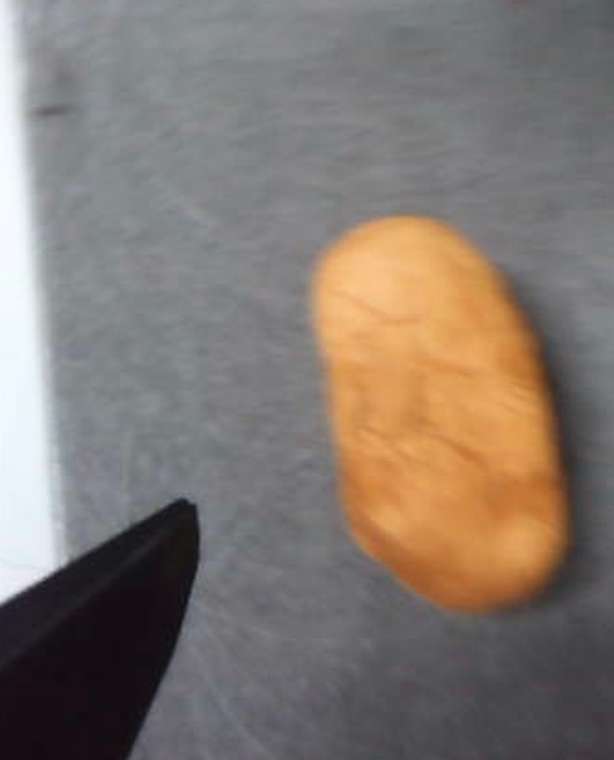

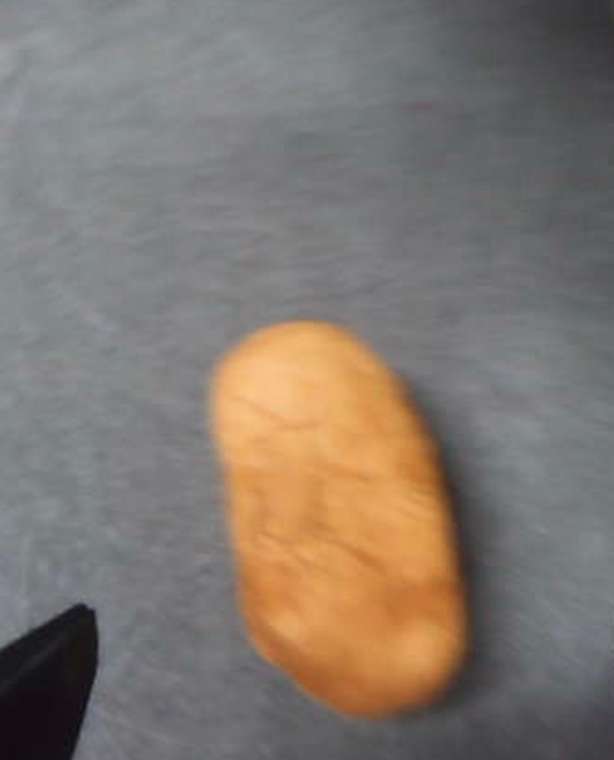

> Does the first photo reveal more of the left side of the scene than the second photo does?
yes
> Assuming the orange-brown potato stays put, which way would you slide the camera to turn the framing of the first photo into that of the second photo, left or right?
right
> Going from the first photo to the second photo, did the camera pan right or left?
right
